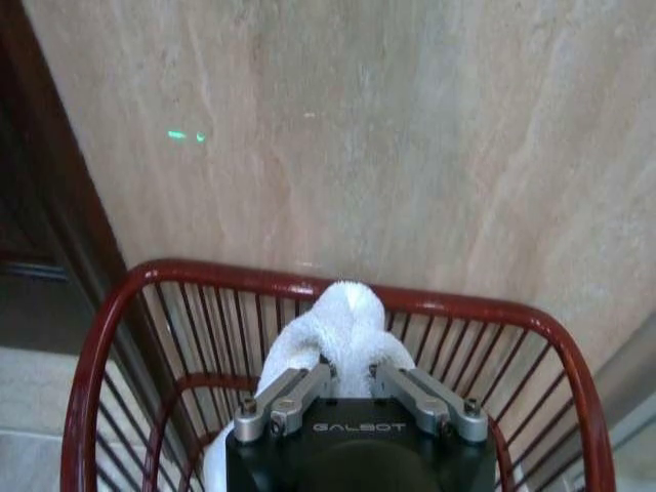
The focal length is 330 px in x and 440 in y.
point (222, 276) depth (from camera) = 11 inches
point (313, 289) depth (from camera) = 11 inches
